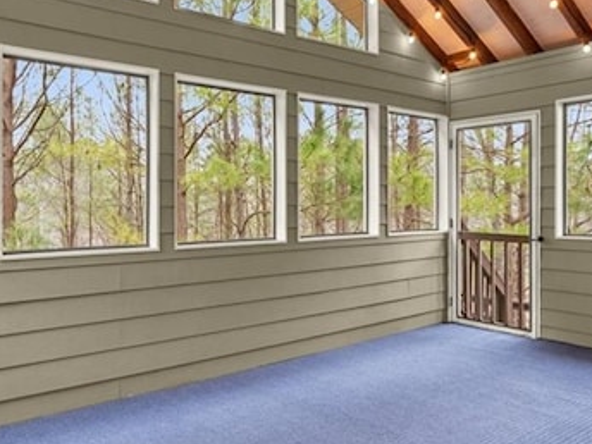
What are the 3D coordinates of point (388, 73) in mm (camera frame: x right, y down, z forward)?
(816, -1372, 5435)

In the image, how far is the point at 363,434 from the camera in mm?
3191

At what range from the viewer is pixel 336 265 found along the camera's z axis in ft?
16.3

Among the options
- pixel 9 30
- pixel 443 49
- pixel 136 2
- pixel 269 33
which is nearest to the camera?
pixel 9 30

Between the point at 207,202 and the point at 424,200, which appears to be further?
the point at 424,200

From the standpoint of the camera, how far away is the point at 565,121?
5.38 metres

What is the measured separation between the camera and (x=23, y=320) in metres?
3.09

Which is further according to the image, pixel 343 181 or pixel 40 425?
pixel 343 181

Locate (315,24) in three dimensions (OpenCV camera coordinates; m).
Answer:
(0.15, -1.68, 4.94)

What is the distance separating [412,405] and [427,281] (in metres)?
2.38

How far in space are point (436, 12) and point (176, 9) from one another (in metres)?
2.64

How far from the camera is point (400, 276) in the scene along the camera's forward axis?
18.4 feet

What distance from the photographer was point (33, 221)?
3.22 m

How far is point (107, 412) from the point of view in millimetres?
3317

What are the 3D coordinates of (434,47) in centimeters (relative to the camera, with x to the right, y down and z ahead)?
(133, -172, 589)

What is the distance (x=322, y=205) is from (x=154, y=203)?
172 cm

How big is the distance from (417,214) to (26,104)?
12.9 feet

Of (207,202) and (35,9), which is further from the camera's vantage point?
(207,202)

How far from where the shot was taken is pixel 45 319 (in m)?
3.18

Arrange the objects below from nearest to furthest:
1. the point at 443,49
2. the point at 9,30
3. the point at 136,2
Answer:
the point at 9,30, the point at 136,2, the point at 443,49

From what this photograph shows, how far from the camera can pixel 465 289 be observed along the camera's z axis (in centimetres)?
617

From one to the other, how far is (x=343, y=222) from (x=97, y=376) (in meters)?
2.58

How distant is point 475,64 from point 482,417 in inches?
142
